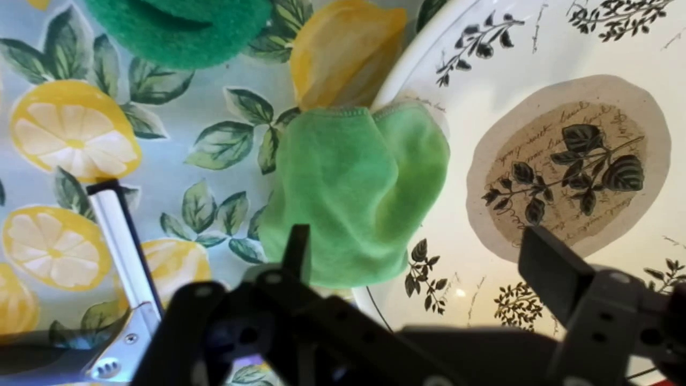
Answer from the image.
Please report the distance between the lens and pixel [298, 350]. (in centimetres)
9.7cm

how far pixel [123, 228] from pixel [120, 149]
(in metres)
0.059m

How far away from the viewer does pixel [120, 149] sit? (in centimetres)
26.6cm

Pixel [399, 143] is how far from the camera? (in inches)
8.3in

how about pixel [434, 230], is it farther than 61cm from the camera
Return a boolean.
False

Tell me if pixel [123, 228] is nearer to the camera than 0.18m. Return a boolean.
False

